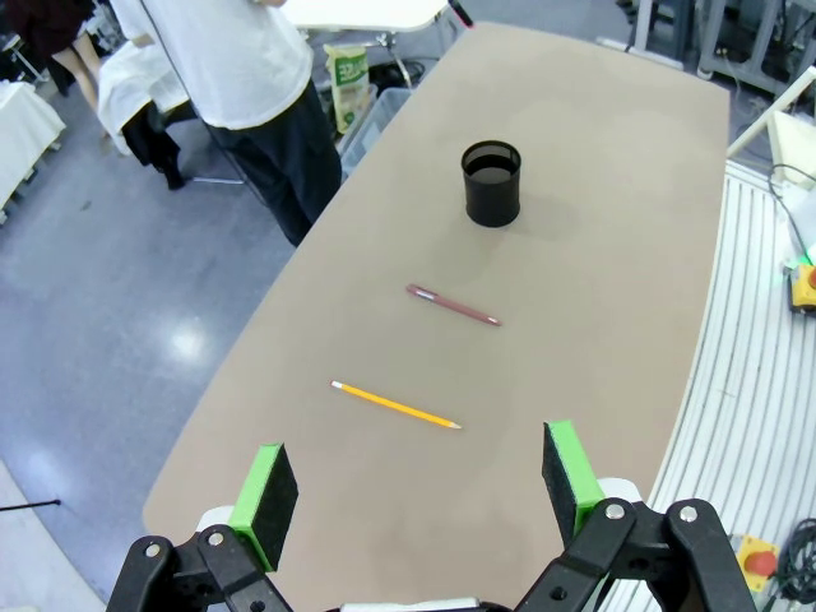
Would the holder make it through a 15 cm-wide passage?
Yep

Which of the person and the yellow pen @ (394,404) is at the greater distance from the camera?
The person

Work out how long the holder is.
12.7 cm

